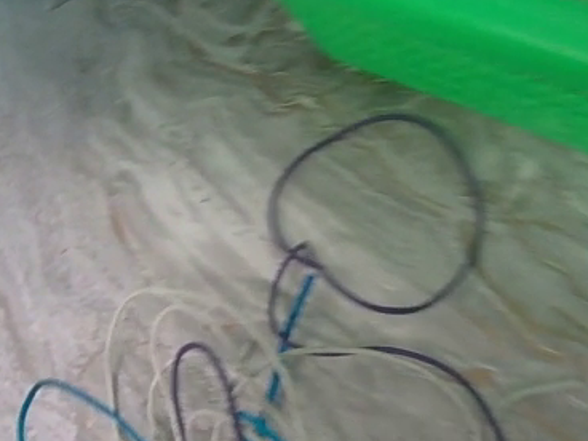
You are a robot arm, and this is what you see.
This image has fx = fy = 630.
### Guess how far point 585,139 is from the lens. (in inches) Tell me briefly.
Seen from the camera, point 585,139 lies at a depth of 7.0 in.

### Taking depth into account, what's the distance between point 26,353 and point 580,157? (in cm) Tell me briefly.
The distance separating point 26,353 and point 580,157 is roughly 20.8 cm.

